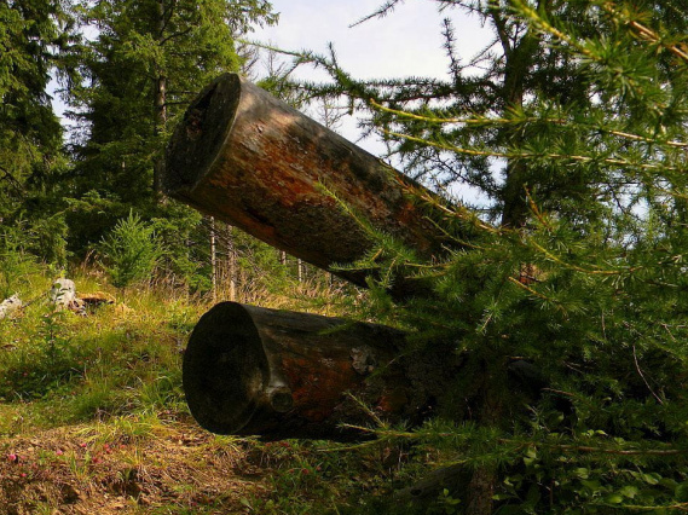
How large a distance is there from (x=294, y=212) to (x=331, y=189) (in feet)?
0.61

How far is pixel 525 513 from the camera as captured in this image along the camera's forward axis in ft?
6.83

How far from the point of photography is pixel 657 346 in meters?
1.74

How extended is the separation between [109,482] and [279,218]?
2414 millimetres

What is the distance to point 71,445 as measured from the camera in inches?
137

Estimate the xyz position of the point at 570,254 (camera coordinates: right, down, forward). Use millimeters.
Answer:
(611, -9, 1340)

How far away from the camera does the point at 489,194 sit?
271 centimetres

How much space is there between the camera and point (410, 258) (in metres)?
1.71

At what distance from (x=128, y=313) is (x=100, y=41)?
24.4 feet

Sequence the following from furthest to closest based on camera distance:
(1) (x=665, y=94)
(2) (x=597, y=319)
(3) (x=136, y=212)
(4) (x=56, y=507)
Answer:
(3) (x=136, y=212)
(4) (x=56, y=507)
(2) (x=597, y=319)
(1) (x=665, y=94)

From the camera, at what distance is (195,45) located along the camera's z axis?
10393mm

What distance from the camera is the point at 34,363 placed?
5250mm

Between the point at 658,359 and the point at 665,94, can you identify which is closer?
the point at 665,94

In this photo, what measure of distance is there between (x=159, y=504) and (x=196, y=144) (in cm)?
238

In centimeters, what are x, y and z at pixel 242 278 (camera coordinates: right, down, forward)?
(-150, 31, 724)

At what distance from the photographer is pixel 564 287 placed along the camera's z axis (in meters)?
1.64

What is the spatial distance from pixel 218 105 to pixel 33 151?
10819 millimetres

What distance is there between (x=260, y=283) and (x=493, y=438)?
19.8ft

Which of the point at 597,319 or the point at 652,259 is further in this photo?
the point at 597,319

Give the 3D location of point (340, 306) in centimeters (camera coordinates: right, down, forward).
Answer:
(-2, 21, 208)

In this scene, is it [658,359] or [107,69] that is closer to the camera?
[658,359]

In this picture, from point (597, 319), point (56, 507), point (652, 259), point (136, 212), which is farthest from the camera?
point (136, 212)

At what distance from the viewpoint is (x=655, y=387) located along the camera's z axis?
6.59ft
